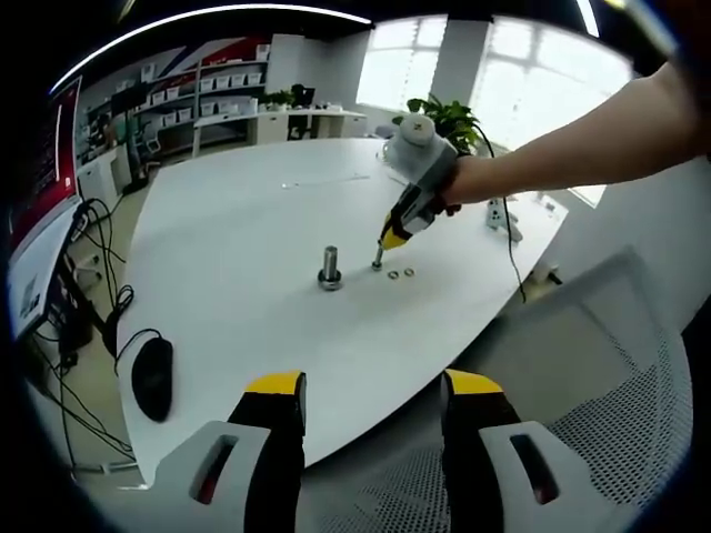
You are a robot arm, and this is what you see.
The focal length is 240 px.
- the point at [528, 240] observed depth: 65.0 cm
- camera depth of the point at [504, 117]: 185.8 cm
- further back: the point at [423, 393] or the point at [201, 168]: the point at [201, 168]
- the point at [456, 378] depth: 9.0 cm
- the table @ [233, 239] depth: 40.1 cm
